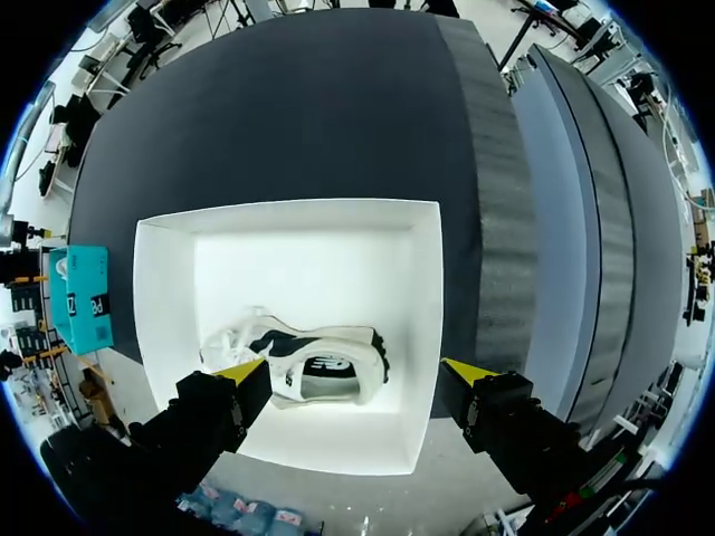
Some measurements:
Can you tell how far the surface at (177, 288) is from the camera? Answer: The camera is 30.7cm from the surface at (177, 288).
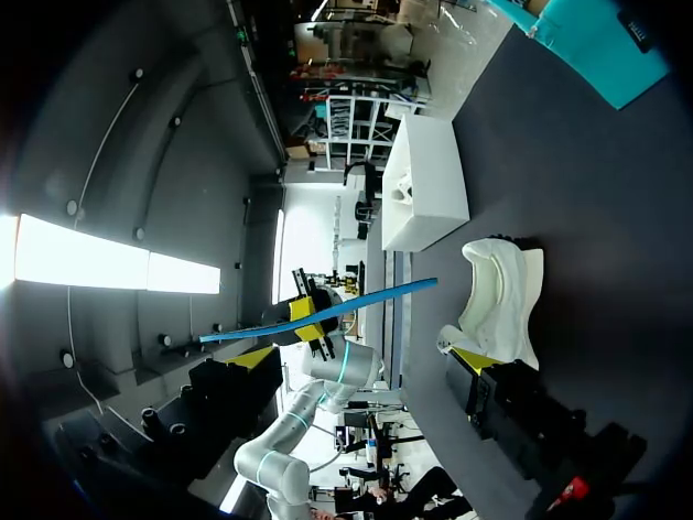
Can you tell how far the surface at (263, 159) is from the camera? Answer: The camera is 443.6cm from the surface at (263, 159).
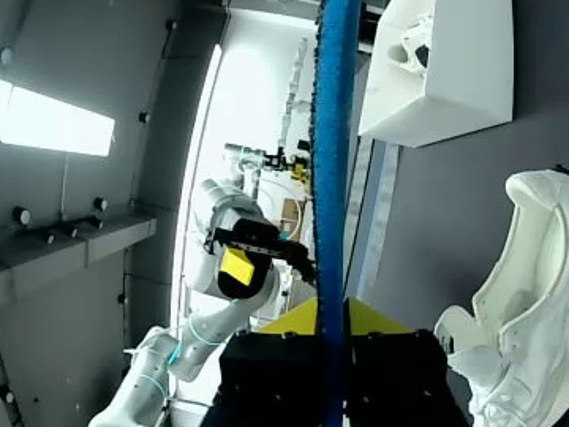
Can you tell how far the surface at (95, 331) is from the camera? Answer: The camera is 401.4cm from the surface at (95, 331).
